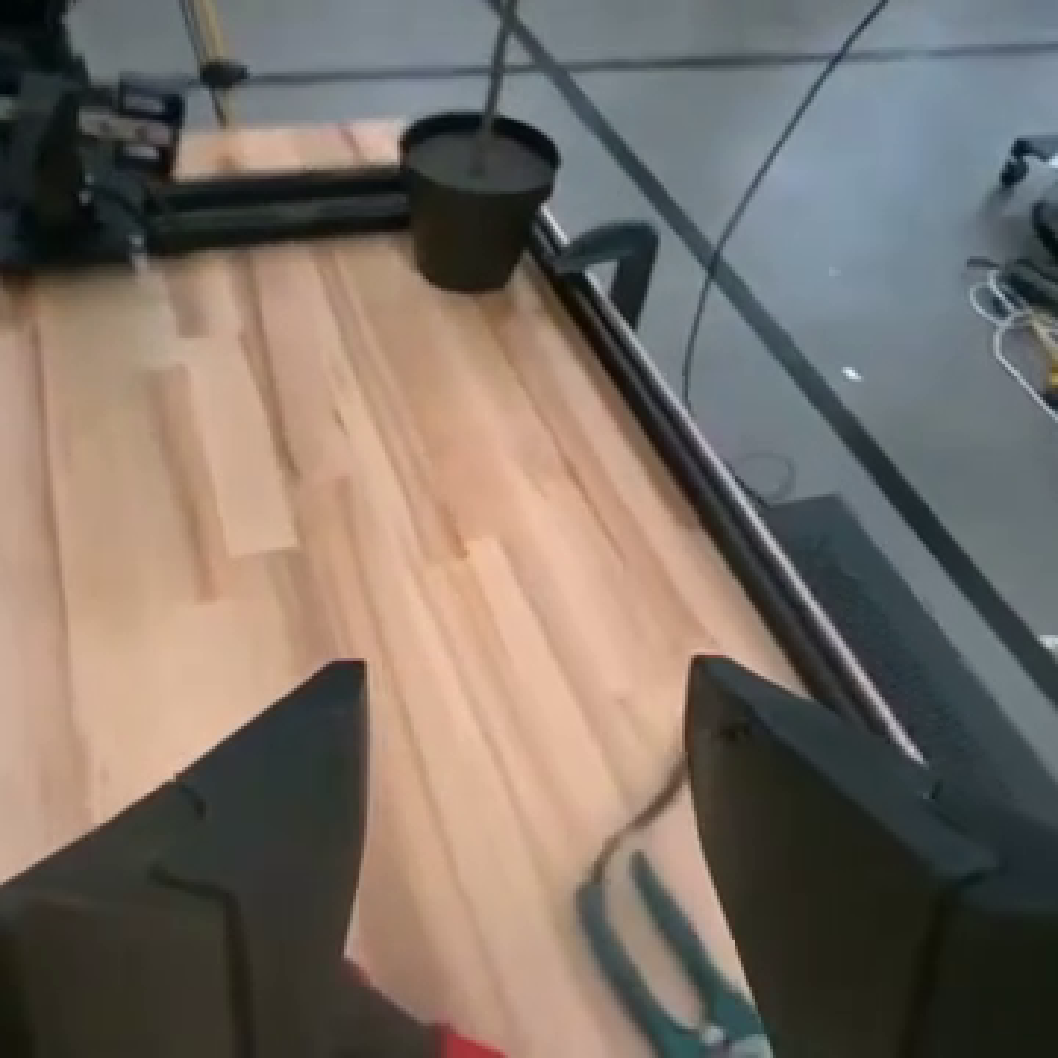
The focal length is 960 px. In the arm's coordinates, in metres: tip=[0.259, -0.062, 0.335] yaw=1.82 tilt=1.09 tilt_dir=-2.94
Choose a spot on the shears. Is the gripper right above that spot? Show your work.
Shears: at (689, 959)
Spot straight below the gripper: below the image
Offset right in the image: about 0.134 m
Offset up in the image: about 0.084 m
Image right, in the arm's axes = (cos(yaw), sin(yaw)) = (cos(1.82), sin(1.82)) = (-0.247, 0.969)
Image up, in the arm's axes = (-sin(yaw), cos(yaw)) = (-0.969, -0.247)
Move = offset right * image right + offset up * image up = 0.134 * (-0.247, 0.969) + 0.084 * (-0.969, -0.247) = (-0.114, 0.109) m
Target = tip + move = (0.259, -0.062) + (-0.114, 0.109) = (0.145, 0.047) m
Distance to move = sqrt((-0.114)^2 + 0.109^2) = 0.158 m
Lined up (within 0.02 m)? 0.158 >= 0.02, so no
